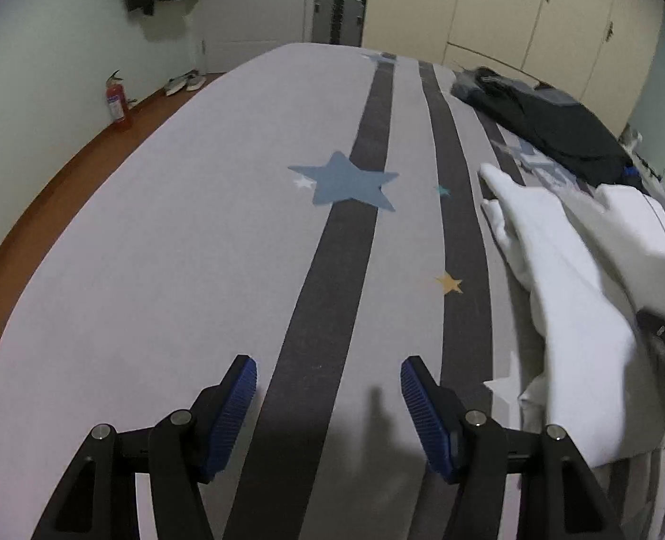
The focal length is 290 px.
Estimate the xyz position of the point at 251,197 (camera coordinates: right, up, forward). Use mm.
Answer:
(-71, 64, 244)

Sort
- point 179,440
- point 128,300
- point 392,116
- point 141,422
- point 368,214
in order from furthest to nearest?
point 392,116
point 368,214
point 128,300
point 141,422
point 179,440

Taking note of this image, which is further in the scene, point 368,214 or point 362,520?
point 368,214

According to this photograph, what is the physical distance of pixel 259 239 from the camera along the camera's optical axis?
0.713ft

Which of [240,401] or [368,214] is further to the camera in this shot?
[368,214]

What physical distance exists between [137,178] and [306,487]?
1.065 feet

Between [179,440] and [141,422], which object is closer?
[179,440]

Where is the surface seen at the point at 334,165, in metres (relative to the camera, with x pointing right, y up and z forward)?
(0.002, 0.106, 0.282)

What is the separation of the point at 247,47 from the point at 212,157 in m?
1.997

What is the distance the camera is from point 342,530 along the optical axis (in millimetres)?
108

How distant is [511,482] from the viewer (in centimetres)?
12.2

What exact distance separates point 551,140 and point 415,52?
104.8 cm

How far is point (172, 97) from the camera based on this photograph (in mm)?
1493

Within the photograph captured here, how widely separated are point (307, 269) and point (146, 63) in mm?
1996

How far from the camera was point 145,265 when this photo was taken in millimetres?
193

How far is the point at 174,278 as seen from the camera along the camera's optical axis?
0.622 ft

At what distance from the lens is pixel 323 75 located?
1.532 ft

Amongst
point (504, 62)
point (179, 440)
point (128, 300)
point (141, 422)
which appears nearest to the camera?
point (179, 440)

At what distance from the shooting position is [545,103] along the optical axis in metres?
0.435

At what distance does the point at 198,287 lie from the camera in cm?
18.8

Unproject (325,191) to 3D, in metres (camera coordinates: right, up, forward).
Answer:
(-0.006, 0.070, 0.255)

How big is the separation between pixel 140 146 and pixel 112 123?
1519 millimetres

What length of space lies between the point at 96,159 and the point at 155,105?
2.025ft
